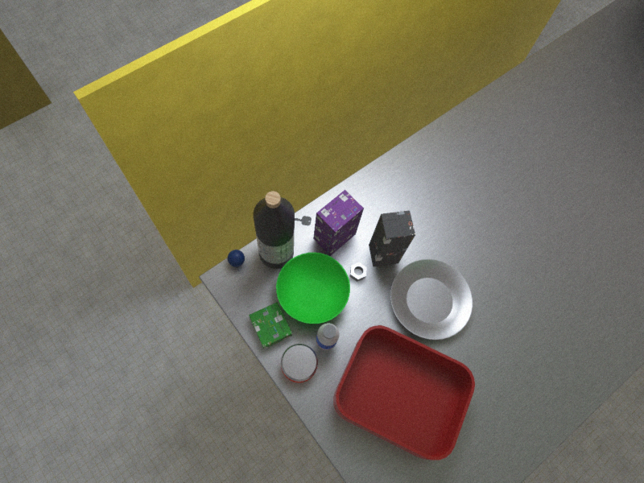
(1) Say the depth of the nut at (361, 268). Report lengths in feet. Answer in a sentence.
Solution: The z-distance from the camera to the nut at (361, 268) is 4.3 feet.
(2) Quick one: depth of pixel (632, 318) (feet)? Tell me briefly.
Solution: The camera is separated from pixel (632, 318) by 4.3 feet.
(3) Need depth of the box at (391, 237) from the camera. Report lengths in feet. Tell me briefly.
Solution: The scene depth at the box at (391, 237) is 3.7 feet.
(4) What depth would a depth sensor at the camera report for the ball at (236, 258) (feet)? Tell me briefly.
Solution: The ball at (236, 258) sits 4.1 feet from the camera.
(5) From the camera's point of view, is the bowl at (313, 287) more than 10 feet away?
Solution: no
